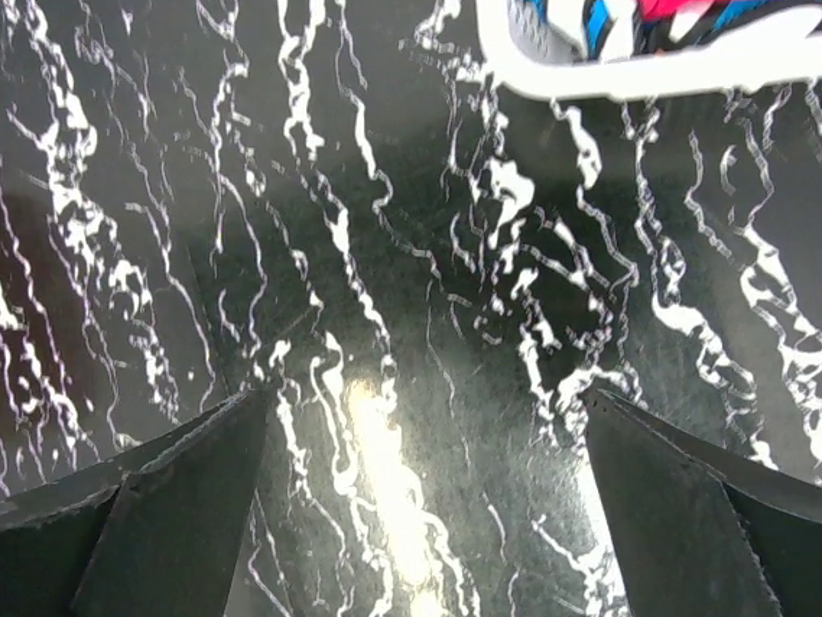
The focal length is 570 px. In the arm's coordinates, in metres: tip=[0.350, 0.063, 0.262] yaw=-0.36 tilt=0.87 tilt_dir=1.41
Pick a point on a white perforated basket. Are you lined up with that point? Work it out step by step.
White perforated basket: at (535, 64)
Spot straight below the gripper: (511, 350)
Error right in the picture ≈ 0.023 m
Error up in the picture ≈ 0.146 m
Picture right, in the arm's axes = (cos(yaw), sin(yaw)) = (cos(-0.36), sin(-0.36)) = (0.936, -0.352)
Picture up, in the arm's axes = (-sin(yaw), cos(yaw)) = (0.352, 0.936)
Move = error right × picture right + error up × picture up = 0.023 × (0.936, -0.352) + 0.146 × (0.352, 0.936) = (0.073, 0.129) m
Target = tip + move = (0.350, 0.063) + (0.073, 0.129) = (0.423, 0.192) m
Distance to move = √(0.073² + 0.129²) = 0.148 m
Lined up (within 0.02 m)? 0.148 ≥ 0.02, so no
